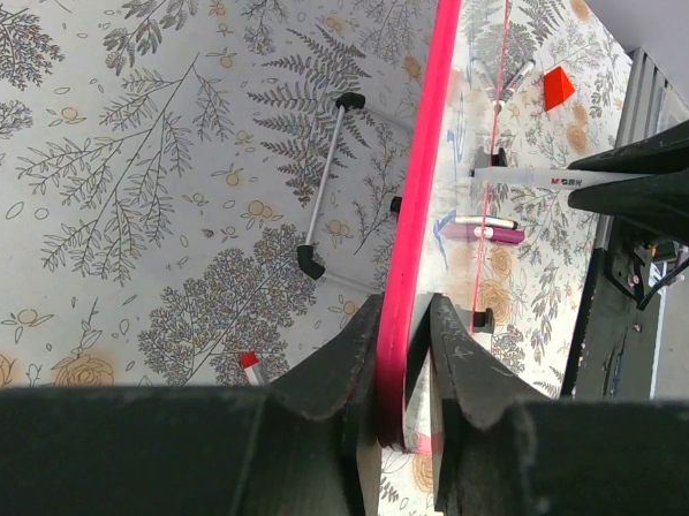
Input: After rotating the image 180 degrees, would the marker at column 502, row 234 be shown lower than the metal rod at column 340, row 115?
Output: no
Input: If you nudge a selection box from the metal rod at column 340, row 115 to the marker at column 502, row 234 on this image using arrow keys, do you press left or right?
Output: right
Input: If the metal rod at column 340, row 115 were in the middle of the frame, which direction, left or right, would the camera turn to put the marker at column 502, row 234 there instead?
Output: right
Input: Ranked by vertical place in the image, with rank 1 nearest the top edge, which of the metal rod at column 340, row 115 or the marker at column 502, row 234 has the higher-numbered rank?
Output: the marker
